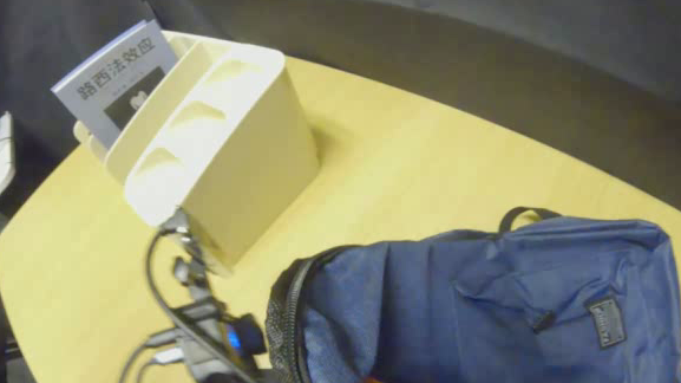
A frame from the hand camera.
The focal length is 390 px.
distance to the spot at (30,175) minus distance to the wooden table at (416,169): 62.5 cm
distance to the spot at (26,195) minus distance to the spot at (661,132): 84.2 cm
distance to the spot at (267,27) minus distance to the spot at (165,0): -16.1 cm
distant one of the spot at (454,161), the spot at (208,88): the spot at (454,161)
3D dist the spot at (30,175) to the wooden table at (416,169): 142.5 cm
